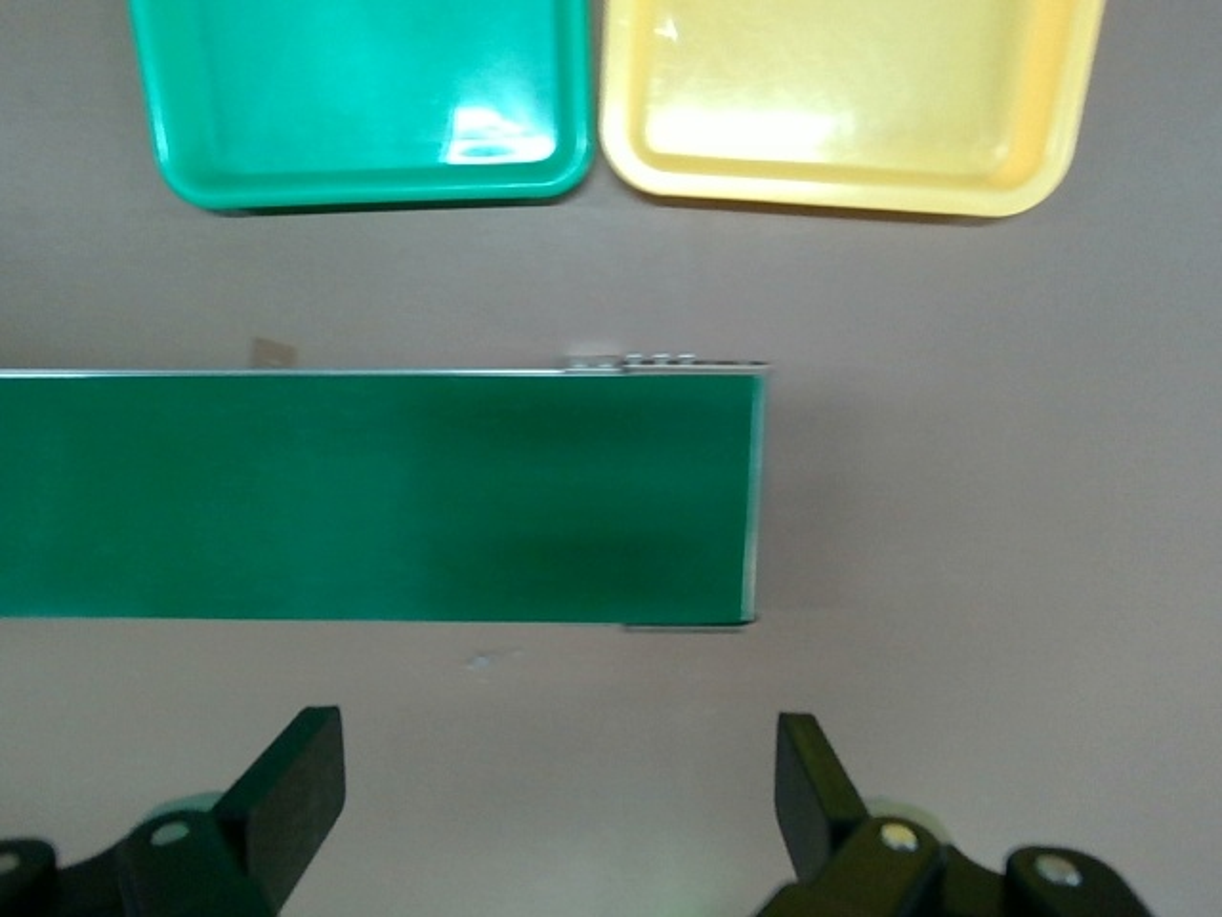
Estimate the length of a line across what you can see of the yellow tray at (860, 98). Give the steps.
True size ≈ 26.8 cm
Edges: (602, 108), (1083, 108)
Size in pixels = 1083 - 602 = 481 px
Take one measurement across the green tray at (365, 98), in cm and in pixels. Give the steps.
True size ≈ 25.3 cm
Edges: (146, 106), (592, 106)
Size in pixels = 592 - 146 = 446 px
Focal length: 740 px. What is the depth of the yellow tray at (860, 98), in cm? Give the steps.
Depth = focal length · true size / size in pixels = 740 · 26.8 / 481 = 41.2 cm
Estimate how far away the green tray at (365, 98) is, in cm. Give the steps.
Depth = focal length · true size / size in pixels = 740 · 25.3 / 446 = 42.0 cm
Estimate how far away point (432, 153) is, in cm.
44.1
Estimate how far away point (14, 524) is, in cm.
43.3
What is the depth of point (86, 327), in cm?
47.3
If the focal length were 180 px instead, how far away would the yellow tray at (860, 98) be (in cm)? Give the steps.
Depth = focal length · true size / size in pixels = 180 · 26.8 / 481 = 10.0 cm
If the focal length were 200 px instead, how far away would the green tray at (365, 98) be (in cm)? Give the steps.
Depth = focal length · true size / size in pixels = 200 · 25.3 / 446 = 11.3 cm
